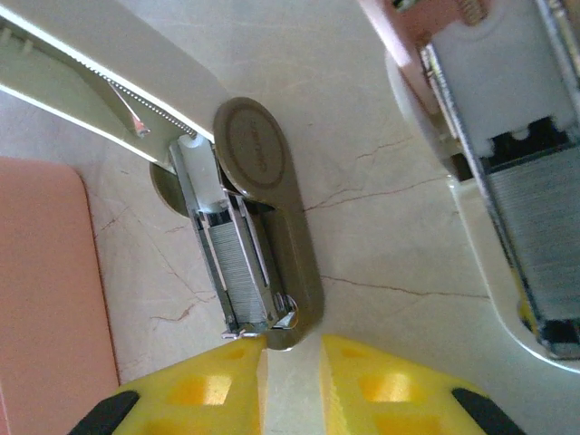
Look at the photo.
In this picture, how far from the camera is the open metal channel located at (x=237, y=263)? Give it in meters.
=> 0.089 meters.
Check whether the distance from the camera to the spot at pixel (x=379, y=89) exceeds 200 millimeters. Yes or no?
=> No.
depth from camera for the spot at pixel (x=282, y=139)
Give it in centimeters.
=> 9.5 centimeters.
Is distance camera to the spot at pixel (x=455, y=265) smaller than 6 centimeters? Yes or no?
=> No.
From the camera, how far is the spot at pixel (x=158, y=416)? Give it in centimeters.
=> 5.7 centimeters.
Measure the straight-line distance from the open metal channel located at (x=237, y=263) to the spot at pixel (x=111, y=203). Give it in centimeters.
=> 8.9 centimeters.
